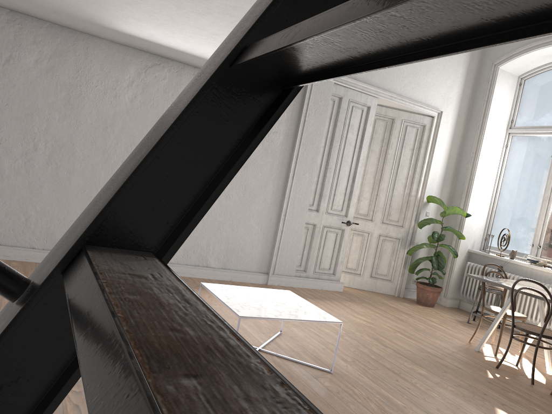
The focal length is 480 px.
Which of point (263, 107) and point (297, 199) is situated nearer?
point (263, 107)

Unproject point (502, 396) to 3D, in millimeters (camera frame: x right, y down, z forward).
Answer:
(1808, 1482, 3822)

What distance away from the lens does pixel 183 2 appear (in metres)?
3.48

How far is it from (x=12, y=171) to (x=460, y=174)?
622cm

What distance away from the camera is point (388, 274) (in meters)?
7.41

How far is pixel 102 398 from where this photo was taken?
203 mm

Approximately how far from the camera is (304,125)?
6.28 m

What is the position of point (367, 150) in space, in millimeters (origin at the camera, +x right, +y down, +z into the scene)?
(1305, -871, 6830)

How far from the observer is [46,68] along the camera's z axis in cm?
488

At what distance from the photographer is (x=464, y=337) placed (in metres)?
5.61

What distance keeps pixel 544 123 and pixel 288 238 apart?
4.16 meters

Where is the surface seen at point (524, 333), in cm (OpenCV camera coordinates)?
(338, 166, 650)

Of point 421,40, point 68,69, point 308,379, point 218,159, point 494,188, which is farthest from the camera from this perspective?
point 494,188

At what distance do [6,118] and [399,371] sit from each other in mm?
4423

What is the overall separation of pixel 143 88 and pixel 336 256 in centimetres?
345

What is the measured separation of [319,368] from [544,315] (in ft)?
9.03

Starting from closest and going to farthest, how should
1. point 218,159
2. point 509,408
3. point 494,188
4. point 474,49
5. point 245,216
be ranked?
point 474,49, point 218,159, point 509,408, point 245,216, point 494,188

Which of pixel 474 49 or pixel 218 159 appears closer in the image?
pixel 474 49

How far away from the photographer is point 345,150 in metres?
6.69

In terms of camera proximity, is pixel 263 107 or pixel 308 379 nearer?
pixel 263 107

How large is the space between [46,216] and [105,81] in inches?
62.3

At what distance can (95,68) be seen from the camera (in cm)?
509

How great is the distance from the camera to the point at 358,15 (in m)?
0.28
